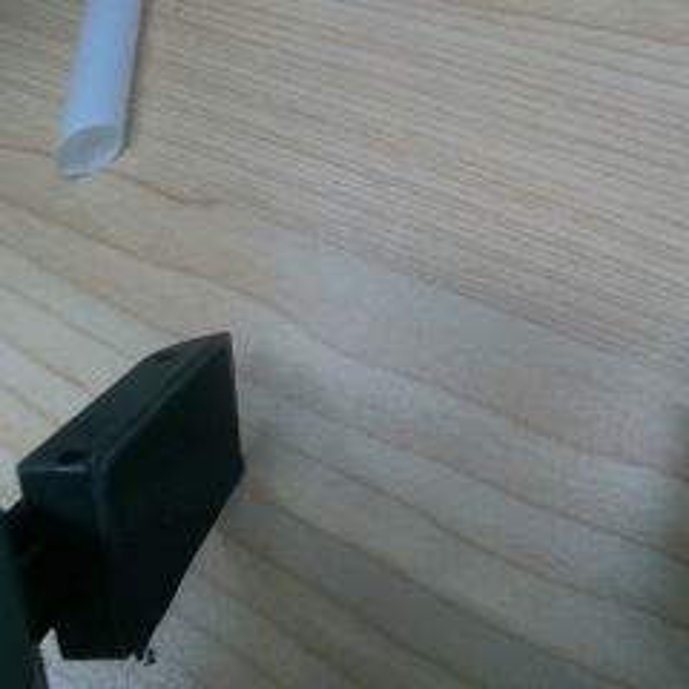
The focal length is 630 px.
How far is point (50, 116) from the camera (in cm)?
13.9
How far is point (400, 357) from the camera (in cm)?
11.0
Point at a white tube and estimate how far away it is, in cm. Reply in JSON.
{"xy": [96, 99], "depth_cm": 13.1}
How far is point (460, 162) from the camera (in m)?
0.13
